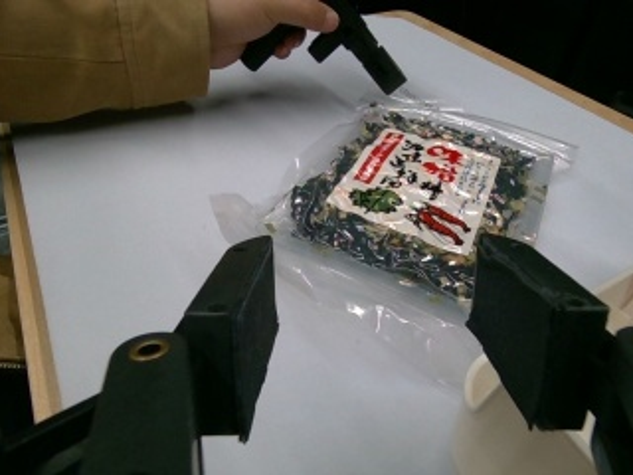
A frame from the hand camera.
(1) What's the 3D distance the bag seen at (416, 198) to the spot at pixel (359, 232)?
Options: 6.4 inches | 3.7 inches | 2.1 inches | 11.0 inches
Solution: 2.1 inches
(2) What's the 3D distance the spot at pixel (428, 202) to the spot at pixel (402, 220)?
Options: 1.1 inches | 2.0 inches
Solution: 1.1 inches
(3) What's the 3D distance the spot at pixel (16, 325) to the spot at pixel (186, 295)?
Options: 3.3 inches | 5.5 inches
Solution: 5.5 inches
(4) What's the 3D distance the spot at pixel (374, 375) to the spot at pixel (111, 32)?
Options: 12.3 inches | 7.3 inches | 20.7 inches
Solution: 12.3 inches
(5) Does the bag seen at (416, 198) or the spot at pixel (186, 295) sit farther from the camera?
Options: the spot at pixel (186, 295) | the bag seen at (416, 198)
Solution: the bag seen at (416, 198)
(6) Which is farther from the spot the photo was taken from, the spot at pixel (374, 375) or the spot at pixel (16, 325)?
Options: the spot at pixel (16, 325) | the spot at pixel (374, 375)
Solution: the spot at pixel (16, 325)
(7) How far is the spot at pixel (111, 32) from where the picture was taken?
Options: 13.1 inches | 26.6 inches
Solution: 13.1 inches
